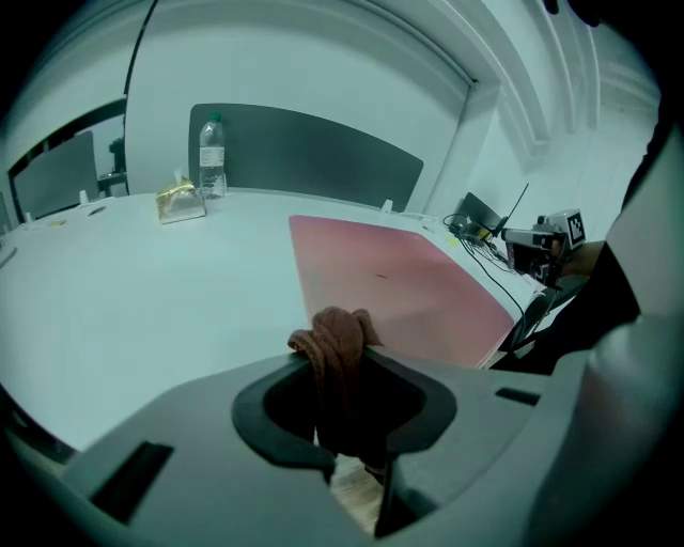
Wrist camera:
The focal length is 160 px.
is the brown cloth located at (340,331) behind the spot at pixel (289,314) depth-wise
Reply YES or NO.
NO
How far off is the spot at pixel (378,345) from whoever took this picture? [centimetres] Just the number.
9.9
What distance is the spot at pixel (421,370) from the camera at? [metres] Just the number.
0.060
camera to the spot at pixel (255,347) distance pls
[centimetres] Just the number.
12.2
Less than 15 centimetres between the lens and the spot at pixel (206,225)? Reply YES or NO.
NO
